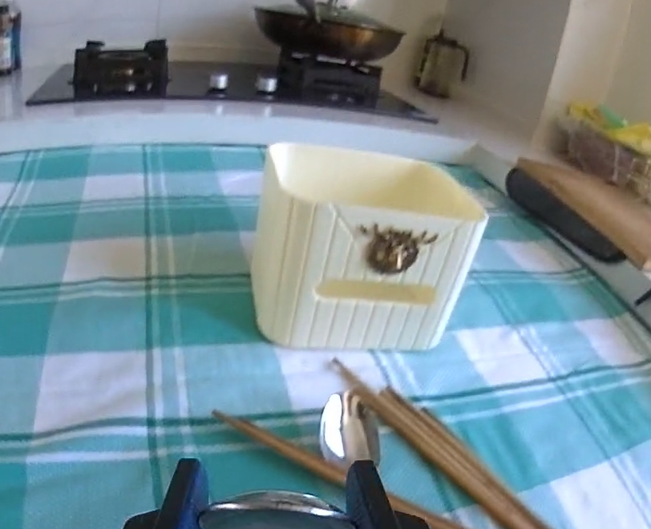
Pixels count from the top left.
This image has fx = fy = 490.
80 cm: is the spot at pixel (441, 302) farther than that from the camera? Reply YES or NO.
NO

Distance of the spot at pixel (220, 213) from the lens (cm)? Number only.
56.2

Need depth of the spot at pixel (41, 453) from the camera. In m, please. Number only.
0.249

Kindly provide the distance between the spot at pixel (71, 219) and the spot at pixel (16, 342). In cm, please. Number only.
21.3

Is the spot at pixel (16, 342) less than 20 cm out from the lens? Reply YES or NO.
NO

